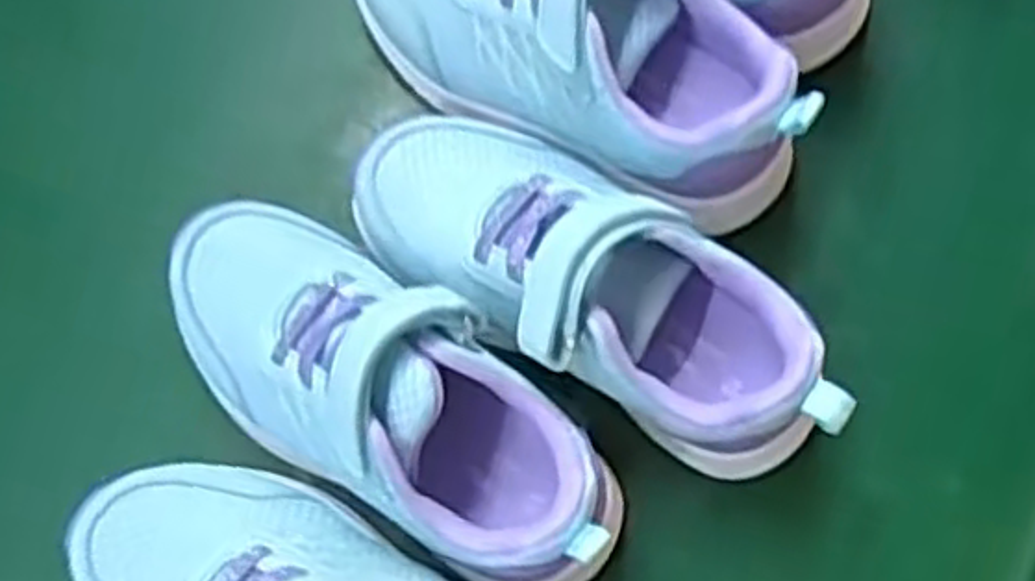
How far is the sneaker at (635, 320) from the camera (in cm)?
41.9
